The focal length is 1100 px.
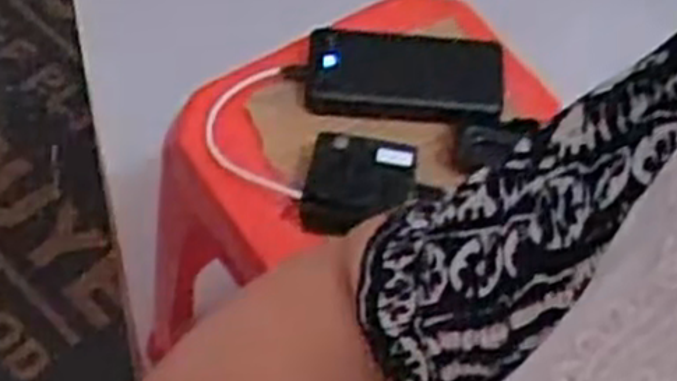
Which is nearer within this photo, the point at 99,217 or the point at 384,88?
the point at 99,217

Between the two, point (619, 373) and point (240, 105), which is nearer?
point (619, 373)

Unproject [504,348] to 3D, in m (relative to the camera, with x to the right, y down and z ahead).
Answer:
(0.047, 0.044, 0.307)

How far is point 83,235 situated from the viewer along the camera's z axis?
1.391ft

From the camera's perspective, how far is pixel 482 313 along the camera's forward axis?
0.32 m

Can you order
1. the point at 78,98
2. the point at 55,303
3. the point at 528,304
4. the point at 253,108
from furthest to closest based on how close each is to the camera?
the point at 253,108 → the point at 78,98 → the point at 55,303 → the point at 528,304

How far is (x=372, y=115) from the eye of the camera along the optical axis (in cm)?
87.3

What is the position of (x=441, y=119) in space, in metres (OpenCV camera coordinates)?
(0.082, -0.056, 0.869)

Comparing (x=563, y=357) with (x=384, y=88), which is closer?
(x=563, y=357)

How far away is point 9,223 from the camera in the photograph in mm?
427

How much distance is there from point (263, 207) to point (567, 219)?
0.57 metres

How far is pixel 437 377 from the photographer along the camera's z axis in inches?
13.24

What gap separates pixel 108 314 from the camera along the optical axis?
15.91 inches

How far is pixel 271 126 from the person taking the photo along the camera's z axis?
0.86 m

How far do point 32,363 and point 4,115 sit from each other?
114 millimetres

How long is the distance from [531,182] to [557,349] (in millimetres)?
64

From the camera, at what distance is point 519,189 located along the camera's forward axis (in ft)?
1.06

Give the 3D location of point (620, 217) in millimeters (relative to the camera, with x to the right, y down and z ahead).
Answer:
(71, 7, 277)

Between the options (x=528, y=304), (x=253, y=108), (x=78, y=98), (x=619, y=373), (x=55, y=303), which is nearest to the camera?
(x=619, y=373)

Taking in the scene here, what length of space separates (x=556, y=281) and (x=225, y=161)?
59.2 cm

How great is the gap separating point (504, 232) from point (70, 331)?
17.4cm

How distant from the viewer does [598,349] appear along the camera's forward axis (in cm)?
26.3

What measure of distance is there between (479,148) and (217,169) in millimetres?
207
